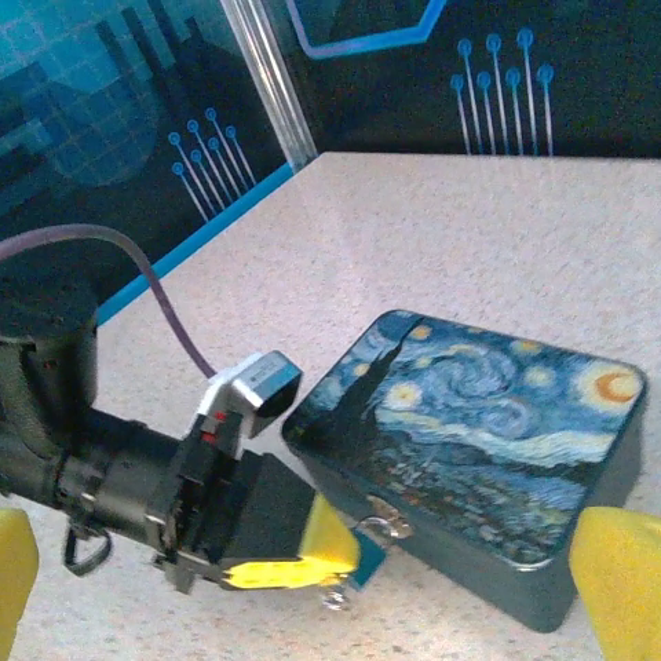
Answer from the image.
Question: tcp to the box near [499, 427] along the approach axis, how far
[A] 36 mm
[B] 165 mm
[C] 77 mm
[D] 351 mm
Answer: [B]

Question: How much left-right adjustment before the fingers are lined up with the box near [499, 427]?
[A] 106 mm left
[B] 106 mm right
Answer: [B]

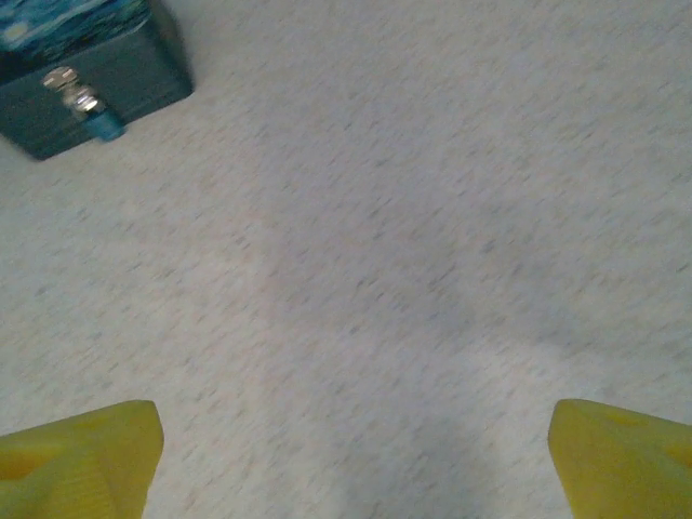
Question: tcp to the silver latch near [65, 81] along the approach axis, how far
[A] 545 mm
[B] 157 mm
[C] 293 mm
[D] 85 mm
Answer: [C]

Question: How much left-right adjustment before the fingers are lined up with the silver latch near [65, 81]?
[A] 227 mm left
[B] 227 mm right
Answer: [A]

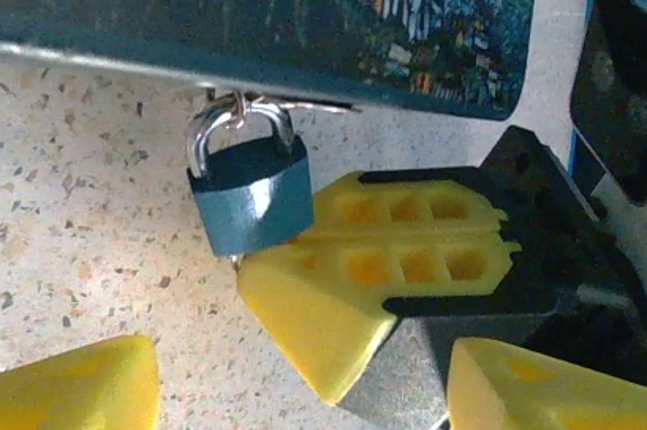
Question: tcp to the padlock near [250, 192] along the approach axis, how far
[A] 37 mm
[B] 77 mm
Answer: [A]

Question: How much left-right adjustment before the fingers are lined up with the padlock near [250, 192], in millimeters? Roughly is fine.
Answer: 11 mm left.

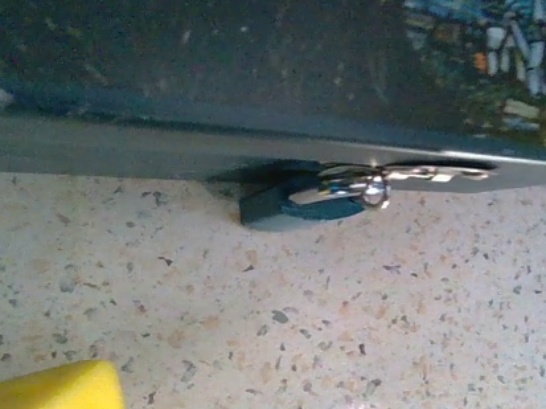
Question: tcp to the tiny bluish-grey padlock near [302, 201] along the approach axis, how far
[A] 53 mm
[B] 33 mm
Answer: [B]

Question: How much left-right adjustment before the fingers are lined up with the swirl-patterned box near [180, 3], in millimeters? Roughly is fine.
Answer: 18 mm left.

